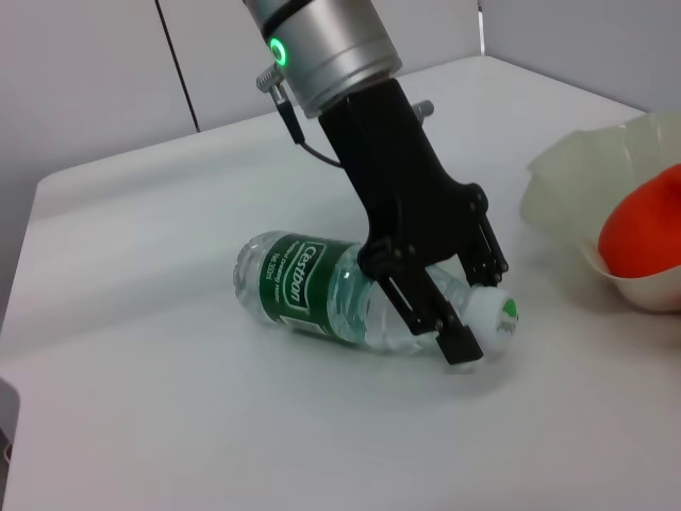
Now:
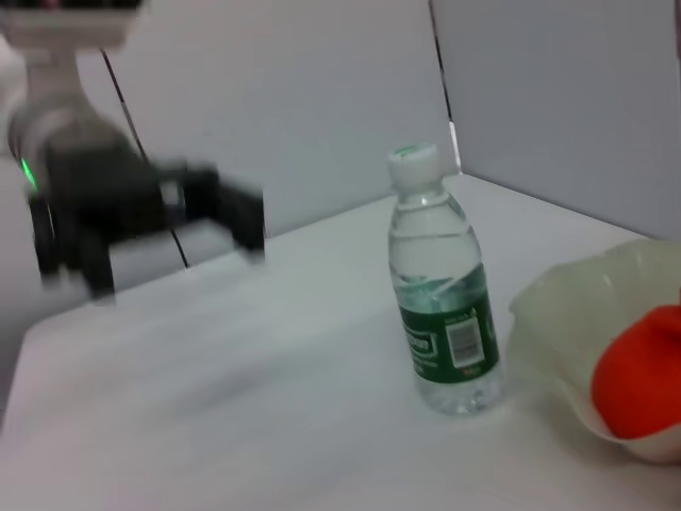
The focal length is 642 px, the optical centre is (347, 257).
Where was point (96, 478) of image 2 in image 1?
[116, 307]
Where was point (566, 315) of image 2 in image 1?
[580, 179]
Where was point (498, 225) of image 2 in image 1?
[516, 103]
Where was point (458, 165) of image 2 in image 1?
[481, 48]
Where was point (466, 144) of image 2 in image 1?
[490, 22]
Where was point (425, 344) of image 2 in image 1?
hidden
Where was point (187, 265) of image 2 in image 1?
[198, 130]
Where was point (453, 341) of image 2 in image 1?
hidden
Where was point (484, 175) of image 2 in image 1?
[505, 56]
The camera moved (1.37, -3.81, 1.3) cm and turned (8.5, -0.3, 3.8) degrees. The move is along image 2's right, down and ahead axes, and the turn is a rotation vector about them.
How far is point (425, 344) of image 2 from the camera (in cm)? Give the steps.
Match in image 1: hidden, so can't triangulate
Estimated depth ≈ 41.5 cm
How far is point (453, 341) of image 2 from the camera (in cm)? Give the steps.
Match in image 1: hidden, so can't triangulate
Estimated depth ≈ 40.6 cm
